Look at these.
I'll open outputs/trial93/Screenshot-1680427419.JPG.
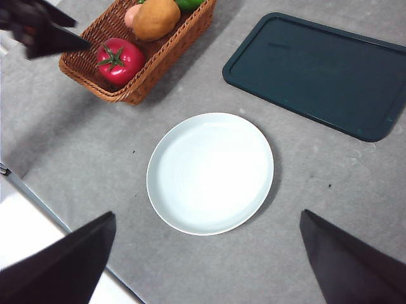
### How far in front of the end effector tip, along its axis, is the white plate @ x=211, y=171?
about 0.273 meters

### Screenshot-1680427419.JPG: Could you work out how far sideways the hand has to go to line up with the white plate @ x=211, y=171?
0.005 meters to the right

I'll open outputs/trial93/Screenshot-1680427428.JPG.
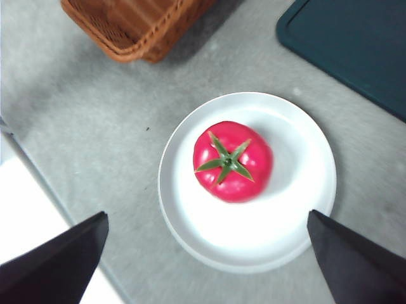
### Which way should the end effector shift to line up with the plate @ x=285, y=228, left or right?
right

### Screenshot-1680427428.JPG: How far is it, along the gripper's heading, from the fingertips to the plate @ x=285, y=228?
about 0.132 meters

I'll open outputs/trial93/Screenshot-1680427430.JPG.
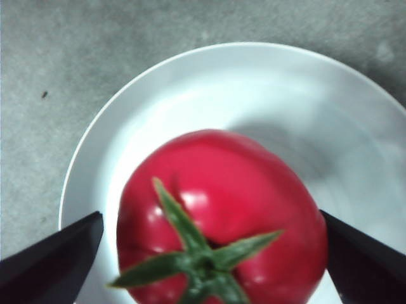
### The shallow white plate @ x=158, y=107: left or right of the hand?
left

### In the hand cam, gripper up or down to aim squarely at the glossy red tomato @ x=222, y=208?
up

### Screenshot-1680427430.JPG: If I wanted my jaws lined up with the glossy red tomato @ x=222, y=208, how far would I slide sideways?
0.003 meters to the right

